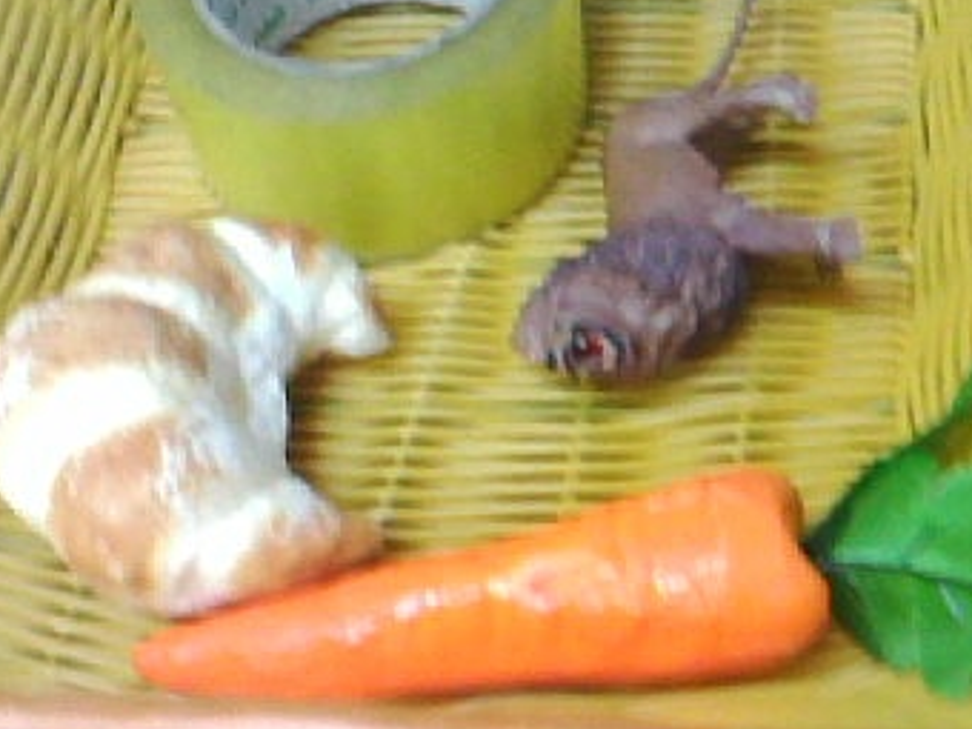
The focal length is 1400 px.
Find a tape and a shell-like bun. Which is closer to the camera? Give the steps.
Tape: pixel (410, 152), depth ≈ 33.3 cm
Shell-like bun: pixel (138, 384), depth ≈ 28.6 cm
Depths: 28.6 < 33.3
Answer: shell-like bun
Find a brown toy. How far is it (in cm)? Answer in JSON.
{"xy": [658, 290], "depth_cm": 31.3}
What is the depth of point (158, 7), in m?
0.344
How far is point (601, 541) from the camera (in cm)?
27.2
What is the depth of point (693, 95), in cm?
34.9
